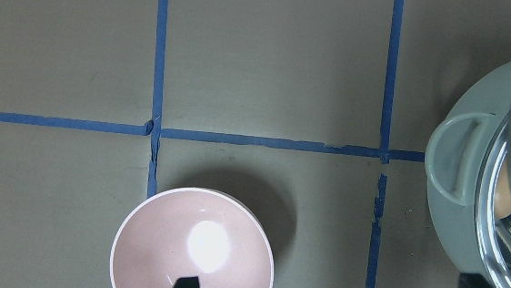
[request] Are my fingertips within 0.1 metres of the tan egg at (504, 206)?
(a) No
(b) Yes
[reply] (a)
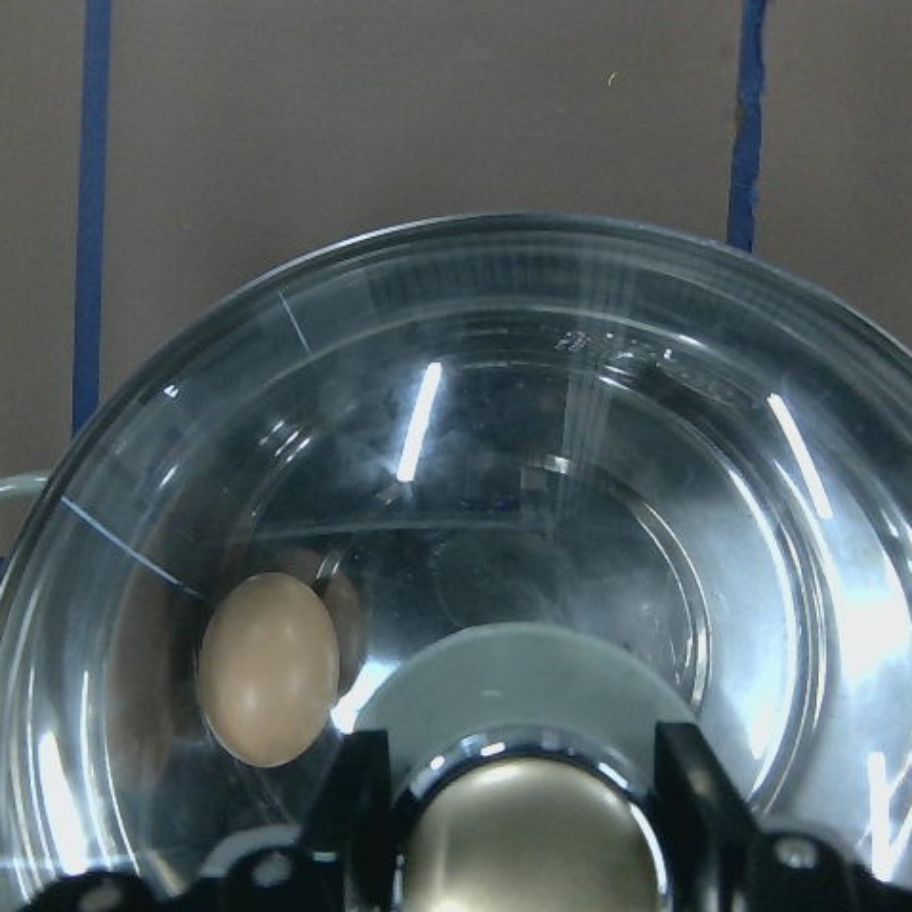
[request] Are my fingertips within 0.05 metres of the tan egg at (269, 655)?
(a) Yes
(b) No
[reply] (b)
